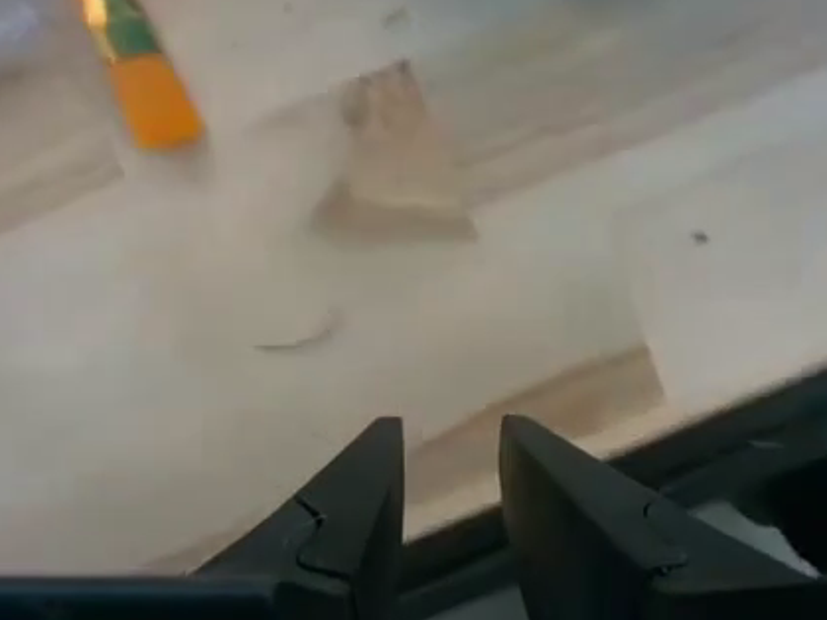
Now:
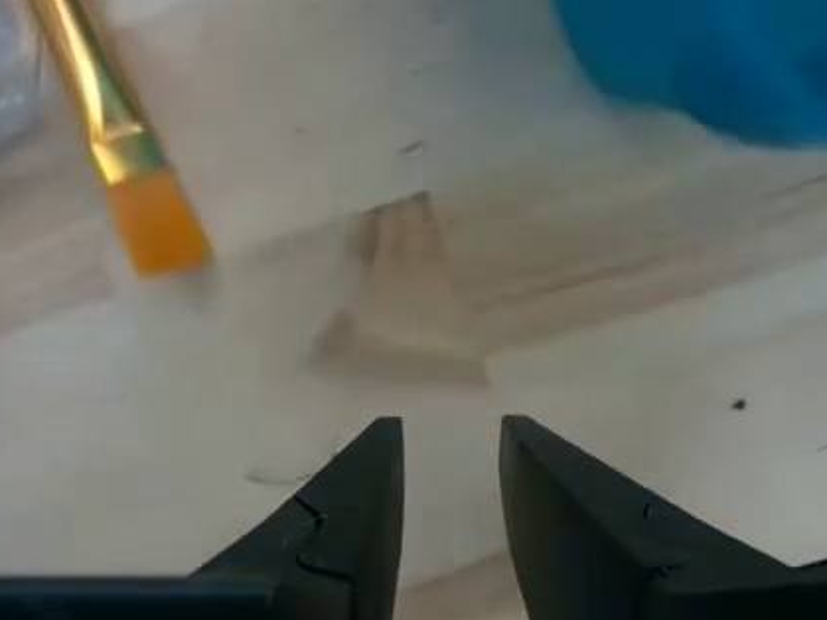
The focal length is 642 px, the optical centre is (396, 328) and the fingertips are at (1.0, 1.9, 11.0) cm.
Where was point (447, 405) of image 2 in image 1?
[436, 261]
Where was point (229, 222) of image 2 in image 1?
[221, 98]
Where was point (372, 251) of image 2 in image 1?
[359, 118]
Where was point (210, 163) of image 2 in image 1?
[203, 44]
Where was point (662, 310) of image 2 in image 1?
[626, 154]
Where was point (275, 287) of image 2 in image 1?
[268, 159]
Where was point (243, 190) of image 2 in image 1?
[235, 69]
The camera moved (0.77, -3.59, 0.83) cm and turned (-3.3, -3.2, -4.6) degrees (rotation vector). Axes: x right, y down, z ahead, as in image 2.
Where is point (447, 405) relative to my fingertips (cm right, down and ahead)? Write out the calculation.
In image 1: (436, 261)
Lens distortion: small
Corrected for the turn = (436, 261) rotated by (3.3, 3.2, 4.6) degrees = (479, 228)
Shift in y = 228 - 405 = -177 px
Pixels from centre = 228 - 328 = -100 px
Depth = (focal length * move down - pixels from centre * move ahead) / shift = (642 * (-3.59) - (-100) * 0.83) / (-177) = (-2304.78 - (-83)) / (-177) = -2221.78 / (-177) = 12.6 cm
Right of the camera = (x - centre x) * depth / focal length = (447 - 396) * 12.6 / 642 = 1.0 cm
Down from the camera = (y - centre y) * depth / focal length = (405 - 328) * 12.6 / 642 = 1.5 cm
From the fingertips = (right, down, depth) - fingertips = (1.0, 1.5, 12.6) - (1.0, 1.9, 11.0) = (0.0, -0.4, 1.6) cm
Between the fingers? no
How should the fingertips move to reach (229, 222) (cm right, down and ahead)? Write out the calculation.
In image 1: (221, 98)
Lens distortion: small
Corrected for the turn = (221, 98) rotated by (3.3, 3.2, 4.6) degrees = (276, 47)
Shift in y = 47 - 222 = -175 px
Pixels from centre = 47 - 328 = -281 px
Depth = (focal length * move down - pixels from centre * move ahead) / shift = (642 * (-3.59) - (-281) * 0.83) / (-175) = (-2304.78 - (-233.23)) / (-175) = -2071.55 / (-175) = 11.8 cm
Right of the camera = (x - centre x) * depth / focal length = (229 - 396) * 11.8 / 642 = -3.1 cm
Down from the camera = (y - centre y) * depth / focal length = (222 - 328) * 11.8 / 642 = -1.9 cm
From the fingertips = (right, down, depth) - fingertips = (-3.1, -1.9, 11.8) - (1.0, 1.9, 11.0) = (-4.1, -3.8, 0.8) cm
Between the fingers? no
